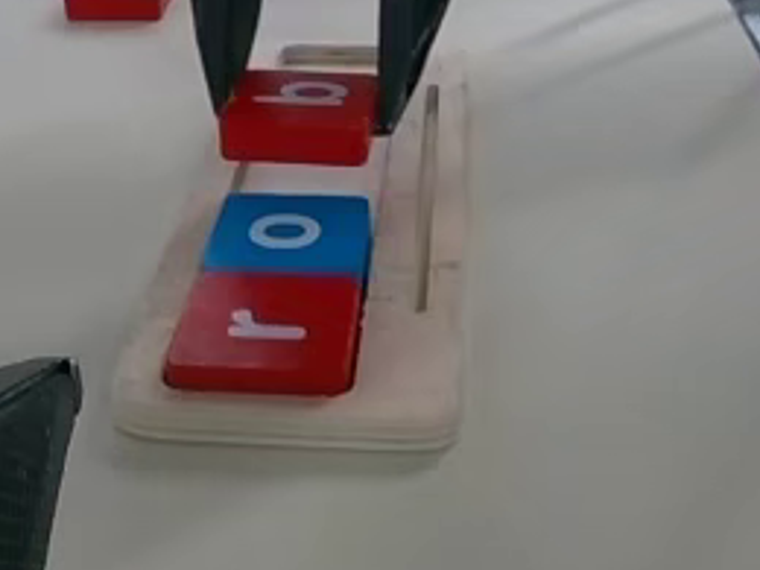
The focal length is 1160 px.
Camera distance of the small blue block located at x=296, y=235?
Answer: 21.3 cm
